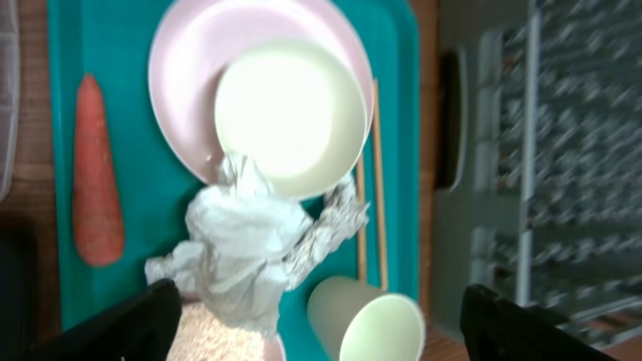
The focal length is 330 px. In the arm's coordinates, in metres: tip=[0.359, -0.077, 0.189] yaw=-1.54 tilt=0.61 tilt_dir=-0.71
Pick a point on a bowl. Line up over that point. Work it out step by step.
Bowl: at (291, 111)
Going straight down, the gripper lands at: (232, 227)
Error right in the picture: about 0.058 m
Error up in the picture: about 0.091 m
Picture right, in the arm's axes = (cos(yaw), sin(yaw)) = (cos(-1.54), sin(-1.54)) = (0.031, -1.000)
Picture up, in the arm's axes = (-sin(yaw), cos(yaw)) = (1.000, 0.031)
Move = error right * picture right + error up * picture up = 0.058 * (0.031, -1.000) + 0.091 * (1.000, 0.031) = (0.093, -0.055) m
Goal = tip + move = (0.359, -0.077) + (0.093, -0.055) = (0.452, -0.132) m
Length of the move = sqrt(0.093^2 + (-0.055)^2) = 0.108 m
Lined up before moving (within 0.02 m)? 0.108 >= 0.02, so no
